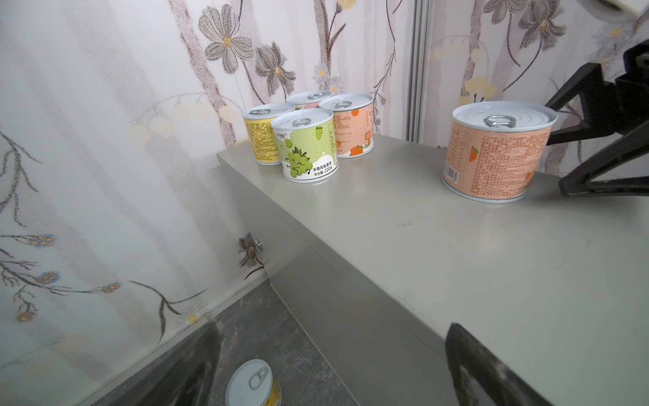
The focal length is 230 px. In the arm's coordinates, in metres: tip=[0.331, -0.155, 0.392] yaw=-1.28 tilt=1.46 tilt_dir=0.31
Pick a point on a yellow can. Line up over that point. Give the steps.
Yellow can: at (253, 383)
Spot straight below the gripper: (339, 373)
Gap right in the image ≈ -0.171 m
Gap up in the image ≈ 0.110 m, ignoring height (the point only appears below the landing spot because of the viewpoint)
Image right, in the arm's axes = (cos(yaw), sin(yaw)) = (cos(-1.28), sin(-1.28)) = (0.287, -0.958)
Image up, in the arm's axes = (-sin(yaw), cos(yaw)) = (0.958, 0.287)
Move = gap right * image right + gap up * image up = -0.171 * (0.287, -0.958) + 0.110 * (0.958, 0.287) = (0.056, 0.195) m
Goal = tip + move = (0.331, -0.155) + (0.056, 0.195) = (0.387, 0.040) m
Length of the move = sqrt(0.056^2 + 0.195^2) = 0.203 m
Lined up before the move (within 0.02 m)? 0.203 >= 0.02, so no
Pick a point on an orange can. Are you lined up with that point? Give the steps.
Orange can: at (495, 154)
Spot straight below the gripper: (339, 373)
Gap right in the image ≈ 0.136 m
Gap up in the image ≈ 0.121 m
Image right, in the arm's axes = (cos(yaw), sin(yaw)) = (cos(-1.28), sin(-1.28)) = (0.287, -0.958)
Image up, in the arm's axes = (-sin(yaw), cos(yaw)) = (0.958, 0.287)
Move = gap right * image right + gap up * image up = 0.136 * (0.287, -0.958) + 0.121 * (0.958, 0.287) = (0.155, -0.096) m
Goal = tip + move = (0.331, -0.155) + (0.155, -0.096) = (0.486, -0.251) m
Length of the move = sqrt(0.155^2 + (-0.096)^2) = 0.182 m
Lined up (within 0.02 m)? 0.182 >= 0.02, so no
